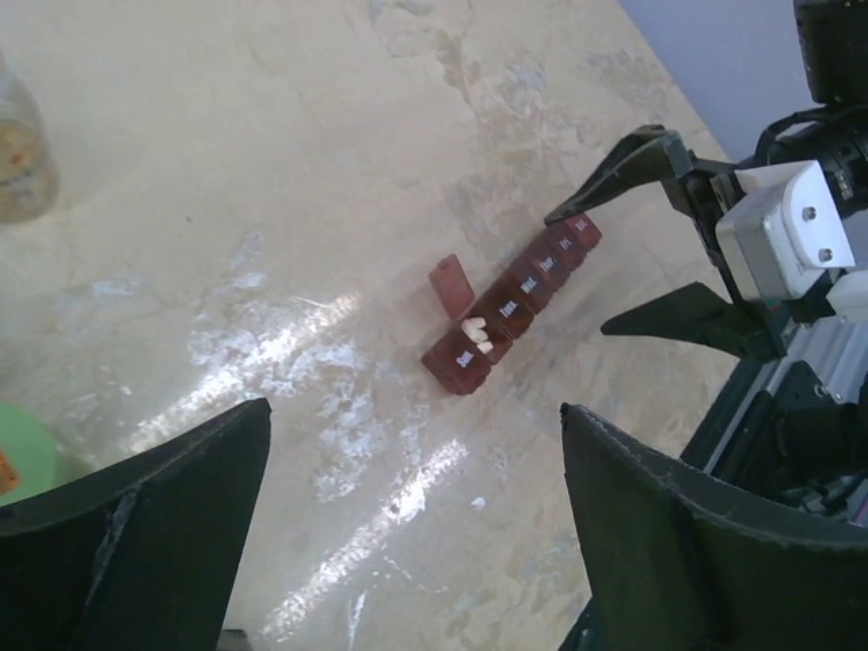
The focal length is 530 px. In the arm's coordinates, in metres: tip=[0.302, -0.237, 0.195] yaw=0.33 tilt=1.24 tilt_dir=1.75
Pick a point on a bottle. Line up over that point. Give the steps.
Bottle: pixel (29, 170)
Going straight down, the gripper lands at: (294, 474)
Offset right in the image ≈ -0.146 m
Offset up in the image ≈ 0.128 m
Image right, in the arm's axes = (cos(yaw), sin(yaw)) = (cos(0.33), sin(0.33)) = (0.946, 0.324)
Image up, in the arm's axes = (-sin(yaw), cos(yaw)) = (-0.324, 0.946)
Move = offset right × image right + offset up × image up = -0.146 × (0.946, 0.324) + 0.128 × (-0.324, 0.946) = (-0.180, 0.074) m
Target = tip + move = (0.302, -0.237) + (-0.180, 0.074) = (0.122, -0.163) m
Length of the move = √((-0.180)² + 0.074²) = 0.195 m
Lined up before moving (within 0.02 m)? 0.195 ≥ 0.02, so no
